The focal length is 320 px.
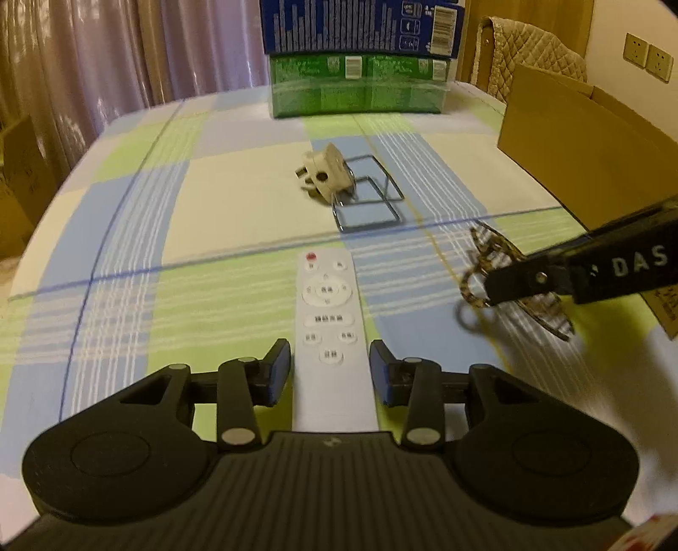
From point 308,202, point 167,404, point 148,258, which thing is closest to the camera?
point 167,404

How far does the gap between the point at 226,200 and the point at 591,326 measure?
0.33m

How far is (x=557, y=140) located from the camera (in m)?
0.26

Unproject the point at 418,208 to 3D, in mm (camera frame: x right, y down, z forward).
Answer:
(77, -54, 272)

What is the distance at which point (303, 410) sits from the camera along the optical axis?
0.464 feet

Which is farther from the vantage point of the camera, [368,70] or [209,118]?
[209,118]

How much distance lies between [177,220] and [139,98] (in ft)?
4.19

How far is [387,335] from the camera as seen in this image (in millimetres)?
187

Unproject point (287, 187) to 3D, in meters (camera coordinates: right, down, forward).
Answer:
(-0.042, -0.077, 0.290)

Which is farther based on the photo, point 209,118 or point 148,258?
point 209,118

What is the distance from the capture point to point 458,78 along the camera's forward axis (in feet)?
1.97

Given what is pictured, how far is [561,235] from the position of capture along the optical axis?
253 millimetres

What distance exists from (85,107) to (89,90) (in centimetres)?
8.3

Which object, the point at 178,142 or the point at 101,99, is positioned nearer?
the point at 178,142

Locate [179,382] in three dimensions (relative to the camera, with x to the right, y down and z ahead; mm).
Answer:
(-44, 33, 80)

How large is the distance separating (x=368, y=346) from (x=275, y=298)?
6.9 centimetres

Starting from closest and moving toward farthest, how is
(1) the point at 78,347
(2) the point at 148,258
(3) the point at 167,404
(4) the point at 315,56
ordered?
(3) the point at 167,404 < (1) the point at 78,347 < (2) the point at 148,258 < (4) the point at 315,56

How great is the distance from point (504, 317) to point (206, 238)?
234mm

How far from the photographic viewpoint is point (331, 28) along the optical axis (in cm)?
31.5

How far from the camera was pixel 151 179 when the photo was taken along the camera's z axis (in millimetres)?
309

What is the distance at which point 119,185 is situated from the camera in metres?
0.30

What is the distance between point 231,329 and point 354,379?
0.09m

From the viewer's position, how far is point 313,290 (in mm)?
204
